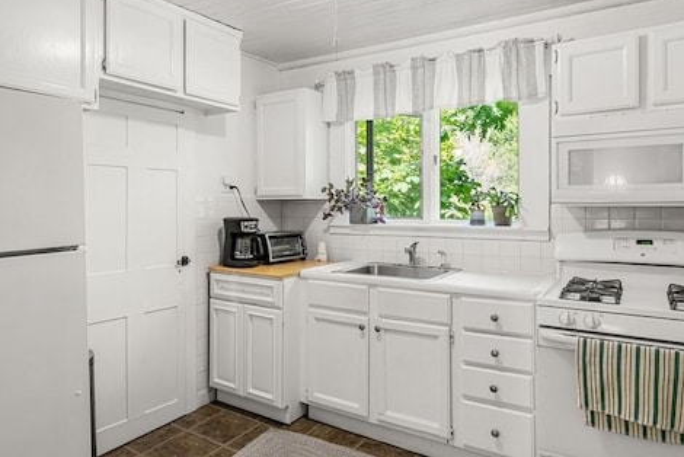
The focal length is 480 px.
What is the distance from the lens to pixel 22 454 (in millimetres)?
1575

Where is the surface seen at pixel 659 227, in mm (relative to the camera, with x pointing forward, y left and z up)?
(2543, -1634, 7)

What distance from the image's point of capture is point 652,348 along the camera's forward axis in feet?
6.36

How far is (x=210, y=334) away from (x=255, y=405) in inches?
21.9

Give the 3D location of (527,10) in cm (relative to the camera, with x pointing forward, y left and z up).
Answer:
(279, -108, 127)

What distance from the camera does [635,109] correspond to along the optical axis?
2.28 metres

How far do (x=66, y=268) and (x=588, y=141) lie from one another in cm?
235

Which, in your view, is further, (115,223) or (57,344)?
(115,223)

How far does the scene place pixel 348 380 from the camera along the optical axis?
113 inches

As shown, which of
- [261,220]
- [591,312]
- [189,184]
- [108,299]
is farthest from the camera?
[261,220]

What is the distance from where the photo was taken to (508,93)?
2889 millimetres

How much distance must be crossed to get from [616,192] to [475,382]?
3.75ft

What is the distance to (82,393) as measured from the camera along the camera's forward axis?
173 centimetres

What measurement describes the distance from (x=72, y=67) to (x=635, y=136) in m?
2.61

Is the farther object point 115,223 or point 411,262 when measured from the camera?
point 411,262

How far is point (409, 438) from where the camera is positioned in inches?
108

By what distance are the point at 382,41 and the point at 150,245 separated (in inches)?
80.7

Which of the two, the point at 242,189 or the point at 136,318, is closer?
the point at 136,318

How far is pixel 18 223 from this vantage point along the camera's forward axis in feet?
5.08

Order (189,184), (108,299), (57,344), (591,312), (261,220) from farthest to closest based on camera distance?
1. (261,220)
2. (189,184)
3. (108,299)
4. (591,312)
5. (57,344)

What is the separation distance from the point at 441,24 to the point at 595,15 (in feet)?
2.78

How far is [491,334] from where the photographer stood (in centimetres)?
244

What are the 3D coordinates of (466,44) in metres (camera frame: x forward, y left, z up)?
(3.06, -0.79, 1.18)
